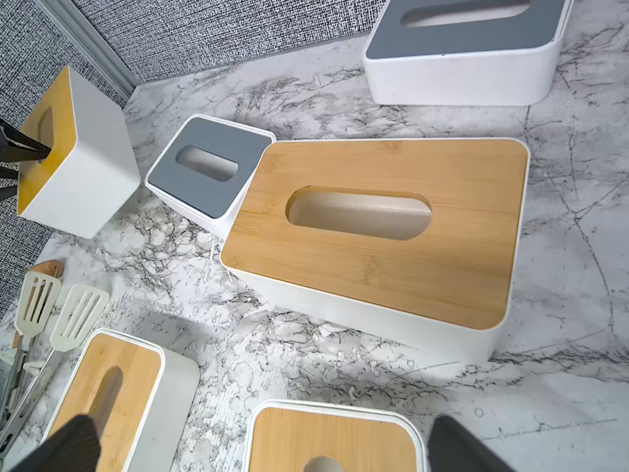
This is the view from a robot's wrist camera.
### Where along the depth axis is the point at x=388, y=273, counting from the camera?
roughly 24.1 centimeters

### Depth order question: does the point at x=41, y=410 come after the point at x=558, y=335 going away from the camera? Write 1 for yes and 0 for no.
1

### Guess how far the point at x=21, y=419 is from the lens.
roughly 40.8 centimeters

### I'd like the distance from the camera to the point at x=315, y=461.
roughly 24.1 centimeters

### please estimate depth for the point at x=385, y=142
roughly 29.3 centimeters

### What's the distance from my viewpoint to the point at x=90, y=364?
roughly 34.2 centimeters

